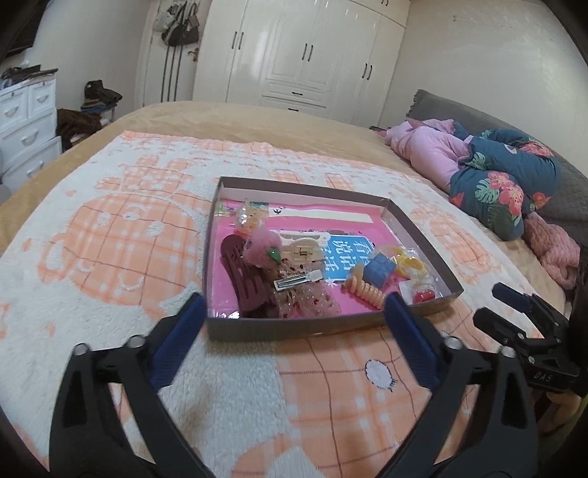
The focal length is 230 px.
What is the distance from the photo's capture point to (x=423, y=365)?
62 millimetres

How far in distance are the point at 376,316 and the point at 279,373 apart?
0.317 ft

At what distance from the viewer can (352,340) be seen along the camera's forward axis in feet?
0.62

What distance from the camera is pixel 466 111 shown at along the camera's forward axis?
124.5cm

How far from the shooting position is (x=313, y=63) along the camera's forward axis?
204.1 centimetres

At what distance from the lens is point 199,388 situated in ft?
0.40

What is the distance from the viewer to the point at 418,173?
2.900ft

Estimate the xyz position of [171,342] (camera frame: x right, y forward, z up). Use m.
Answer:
(-0.046, 0.069, -0.040)

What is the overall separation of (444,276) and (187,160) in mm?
499

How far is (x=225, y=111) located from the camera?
3.345 feet

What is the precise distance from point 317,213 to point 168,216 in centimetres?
22.0

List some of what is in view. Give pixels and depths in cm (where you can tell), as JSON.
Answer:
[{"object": "silver snap clip", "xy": [297, 280], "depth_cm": 20.1}, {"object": "orange-and-white blanket", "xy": [110, 220], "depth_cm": 22.4}, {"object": "shallow cardboard tray", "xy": [419, 238], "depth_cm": 31.8}, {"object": "pink pompom", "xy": [263, 250], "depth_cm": 19.4}, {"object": "orange spiral hair tie", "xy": [365, 292]}]

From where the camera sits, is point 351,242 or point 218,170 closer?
point 351,242

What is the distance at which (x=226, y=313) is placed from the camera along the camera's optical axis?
7.19 inches

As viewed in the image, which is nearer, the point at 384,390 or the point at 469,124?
the point at 384,390

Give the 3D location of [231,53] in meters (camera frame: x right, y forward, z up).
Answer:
(-0.672, 1.797, 1.940)

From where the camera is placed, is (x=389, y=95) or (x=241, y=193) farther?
(x=389, y=95)

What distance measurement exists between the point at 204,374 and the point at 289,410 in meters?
0.07
